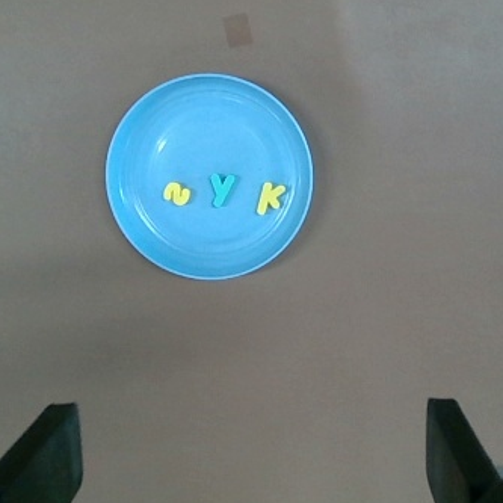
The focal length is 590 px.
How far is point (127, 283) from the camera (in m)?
0.596
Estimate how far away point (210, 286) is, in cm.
59.7
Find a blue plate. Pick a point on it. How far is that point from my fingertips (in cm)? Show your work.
Where the fingertips would meet: pixel (256, 412), depth ≈ 16.4 cm
Blue plate: pixel (207, 245), depth ≈ 58.6 cm
Ahead = object depth − fingertip depth = 58.6 − 16.4 = 42.2 cm
Right of the fingertips ≈ -7.5 cm
Down from the fingertips ≈ -0.8 cm
Distance = √(ahead² + right² + down²) = √(42.2² + (-7.5)² + (-0.8)²) = 42.9 cm
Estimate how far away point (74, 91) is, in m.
0.576
